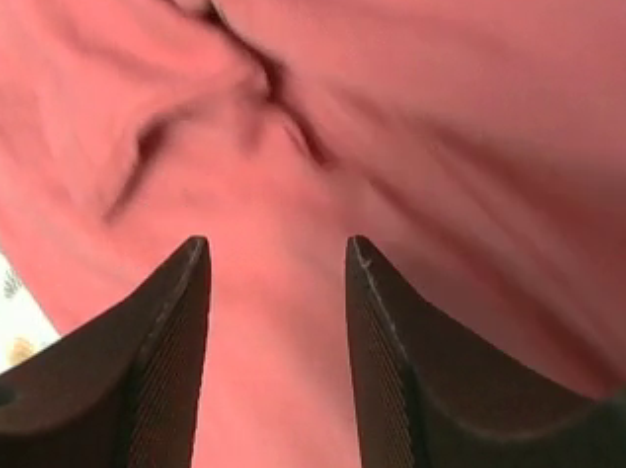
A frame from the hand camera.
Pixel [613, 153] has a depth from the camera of 13.2 cm.
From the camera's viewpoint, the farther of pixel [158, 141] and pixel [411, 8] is pixel [158, 141].
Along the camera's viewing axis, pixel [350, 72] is 16.5 cm out.
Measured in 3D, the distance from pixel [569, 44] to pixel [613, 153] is 2.0 cm.
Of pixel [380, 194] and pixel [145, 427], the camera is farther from pixel [380, 194].
